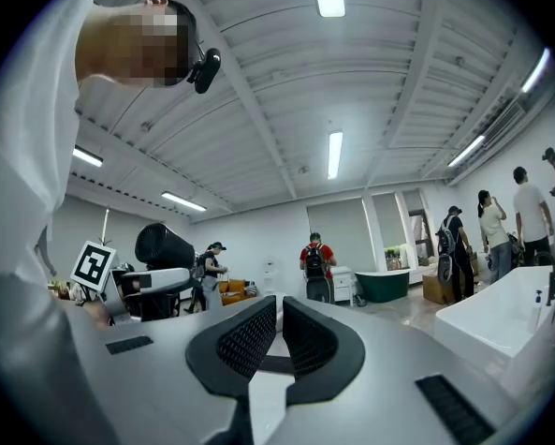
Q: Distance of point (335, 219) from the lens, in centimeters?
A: 338 centimeters
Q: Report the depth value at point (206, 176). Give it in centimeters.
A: 251 centimeters
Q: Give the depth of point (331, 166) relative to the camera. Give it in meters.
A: 2.12 meters
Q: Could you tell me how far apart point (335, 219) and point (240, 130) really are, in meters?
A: 2.84 meters
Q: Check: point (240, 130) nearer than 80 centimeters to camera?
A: no
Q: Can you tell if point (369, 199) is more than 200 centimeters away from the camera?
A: yes
